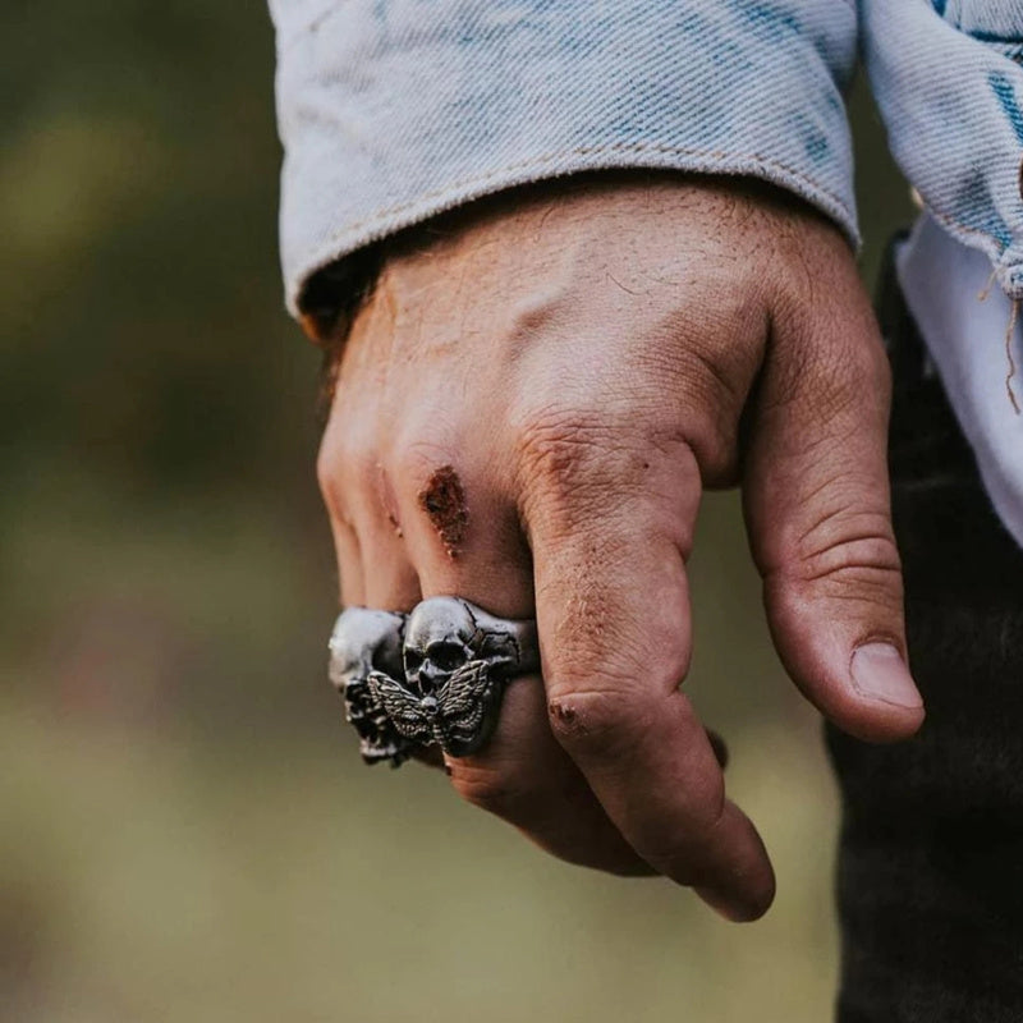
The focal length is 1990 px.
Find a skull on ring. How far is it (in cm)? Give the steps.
Position in the image: (437, 643)
Opposite edges: (420, 695), (455, 599)
Size in pixels = √((455 - 420)² + (695 - 599)²) = 102 px
Physical size ≈ 1.5 cm
Depth = focal length × physical size / size in pixels = 1990 × 1.5 / 102 = 29.3 cm
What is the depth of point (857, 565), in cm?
28.9
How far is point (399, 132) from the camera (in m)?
0.31
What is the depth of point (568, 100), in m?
0.30
